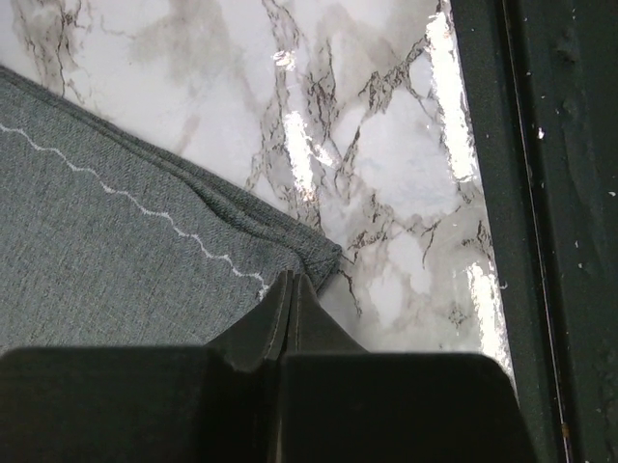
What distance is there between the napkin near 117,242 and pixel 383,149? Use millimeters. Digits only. 137
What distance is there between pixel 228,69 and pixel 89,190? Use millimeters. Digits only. 94
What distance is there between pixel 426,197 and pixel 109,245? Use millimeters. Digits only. 155
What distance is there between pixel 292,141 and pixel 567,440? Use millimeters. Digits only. 174
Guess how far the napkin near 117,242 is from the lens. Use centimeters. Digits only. 19
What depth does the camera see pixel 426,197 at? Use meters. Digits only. 0.16
